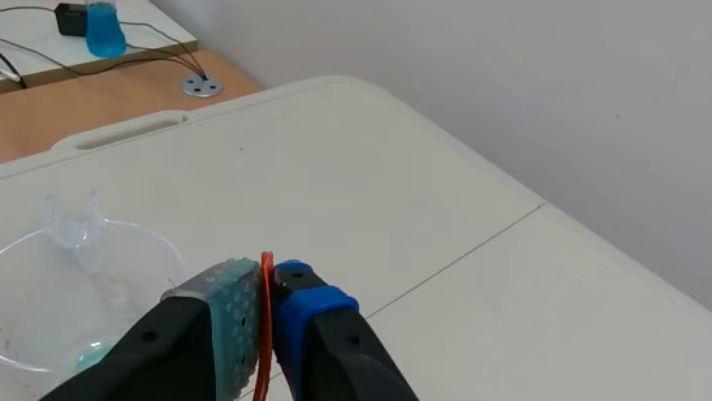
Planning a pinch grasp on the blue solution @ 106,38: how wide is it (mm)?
Width-wise, the blue solution @ 106,38 comes in at 58 mm.

